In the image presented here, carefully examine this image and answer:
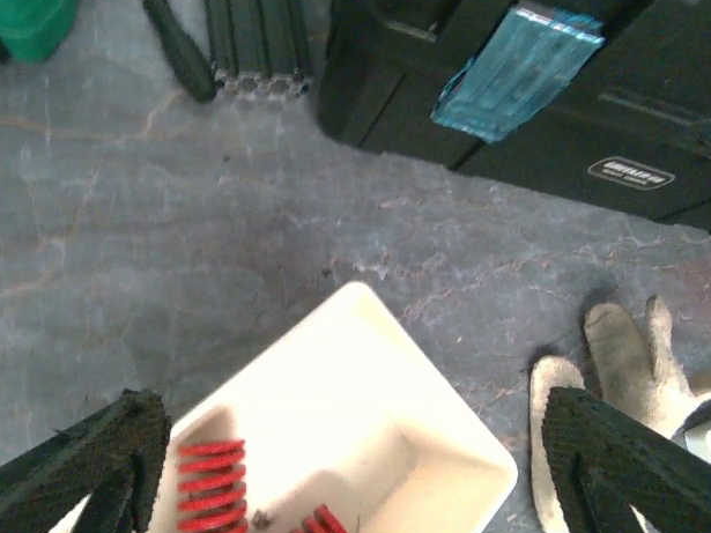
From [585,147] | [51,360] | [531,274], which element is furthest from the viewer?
[531,274]

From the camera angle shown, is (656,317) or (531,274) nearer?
(656,317)

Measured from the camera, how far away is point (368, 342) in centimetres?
21.9

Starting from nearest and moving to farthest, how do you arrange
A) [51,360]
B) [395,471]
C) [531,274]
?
[51,360], [395,471], [531,274]

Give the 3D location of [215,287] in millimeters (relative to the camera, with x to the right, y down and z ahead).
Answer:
(-77, 11, 247)

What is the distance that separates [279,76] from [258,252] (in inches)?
4.43

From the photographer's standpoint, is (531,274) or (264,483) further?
(531,274)

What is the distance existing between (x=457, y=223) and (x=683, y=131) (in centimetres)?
13.6

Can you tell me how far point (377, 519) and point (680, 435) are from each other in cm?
23.1

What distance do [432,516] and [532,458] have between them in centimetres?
9.8

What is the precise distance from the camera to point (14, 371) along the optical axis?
0.20 m

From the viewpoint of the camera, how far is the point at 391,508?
0.23m

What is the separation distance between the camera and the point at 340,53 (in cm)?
24.4

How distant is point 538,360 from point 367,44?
0.22 metres

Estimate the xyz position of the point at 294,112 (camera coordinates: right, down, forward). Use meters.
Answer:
(-0.041, -0.102, 0.300)

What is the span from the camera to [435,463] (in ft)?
0.76

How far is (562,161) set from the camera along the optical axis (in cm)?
29.4

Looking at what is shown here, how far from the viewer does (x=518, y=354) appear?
29.2 centimetres

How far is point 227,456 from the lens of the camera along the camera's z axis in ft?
0.65

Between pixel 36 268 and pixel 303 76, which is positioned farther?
pixel 303 76

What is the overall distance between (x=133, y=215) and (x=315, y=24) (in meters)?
0.19

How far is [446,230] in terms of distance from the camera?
0.31 m

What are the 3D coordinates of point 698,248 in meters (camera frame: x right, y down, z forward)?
(0.296, -0.016, 0.383)
